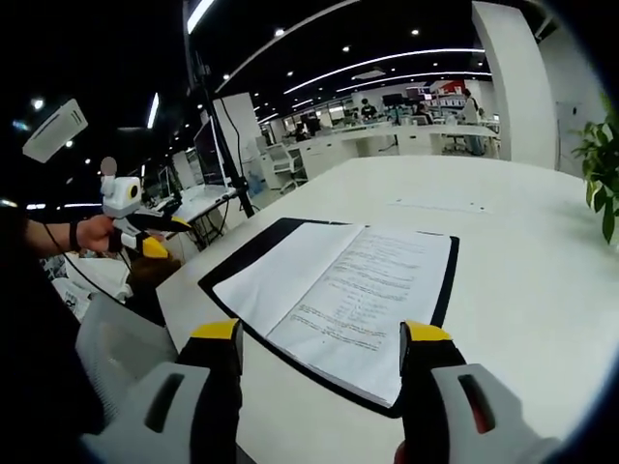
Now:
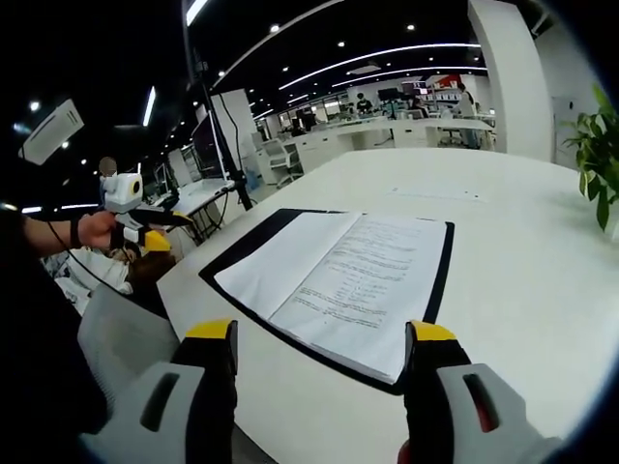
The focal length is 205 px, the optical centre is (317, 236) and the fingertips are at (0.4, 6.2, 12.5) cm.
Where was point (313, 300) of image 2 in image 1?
[312, 318]
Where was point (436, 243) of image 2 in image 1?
[440, 259]
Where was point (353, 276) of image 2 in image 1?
[353, 294]
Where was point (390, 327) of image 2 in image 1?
[389, 350]
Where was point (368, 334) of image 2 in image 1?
[366, 357]
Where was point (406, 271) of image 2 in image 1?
[409, 290]
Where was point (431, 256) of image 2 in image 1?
[435, 274]
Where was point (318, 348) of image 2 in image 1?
[316, 369]
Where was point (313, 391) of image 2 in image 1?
[310, 412]
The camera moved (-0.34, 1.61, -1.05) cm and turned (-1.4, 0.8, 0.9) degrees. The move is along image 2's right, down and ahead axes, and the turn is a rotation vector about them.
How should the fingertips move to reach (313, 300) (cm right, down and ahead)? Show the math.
In image 1: (312, 318)
Lens distortion: too large to triangulate
Depth by eye ≈ 27.4 cm
Right of the camera ≈ -0.5 cm
Down from the camera ≈ 8.8 cm
From the fingertips = (right, down, depth) - fingertips = (-0.5, 8.8, 27.4) - (0.4, 6.2, 12.5) = (-0.9, 2.6, 14.9) cm
Between the fingers? no
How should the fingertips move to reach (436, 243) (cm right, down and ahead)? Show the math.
In image 1: (440, 259)
Lens distortion: too large to triangulate
Depth by eye ≈ 29.9 cm
Right of the camera ≈ 19.8 cm
Down from the camera ≈ 1.1 cm
From the fingertips = (right, down, depth) - fingertips = (19.8, 1.1, 29.9) - (0.4, 6.2, 12.5) = (19.4, -5.1, 17.4) cm
Between the fingers? no
